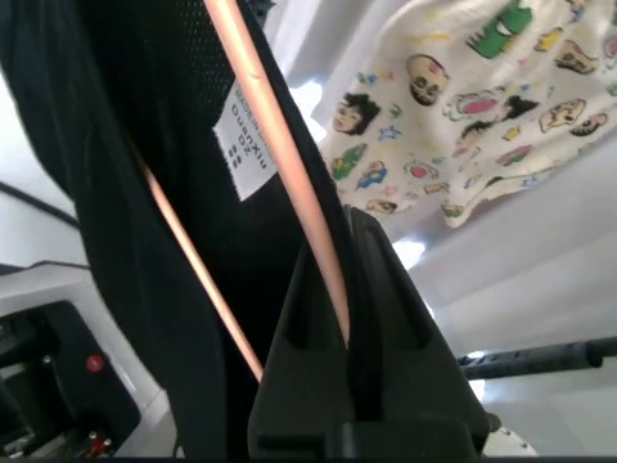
The distance between the lens and the surface at (61, 441) is 765 millimetres.
Straight-line distance, the surface at (7, 416) to the surface at (32, 378): 508 millimetres.
The surface at (295, 23) is at a depth of 1289 millimetres.
As the crow flies, the surface at (559, 233) to the surface at (5, 304) is 1147 millimetres.
By my estimate, the surface at (559, 233) is 941 millimetres from the camera.
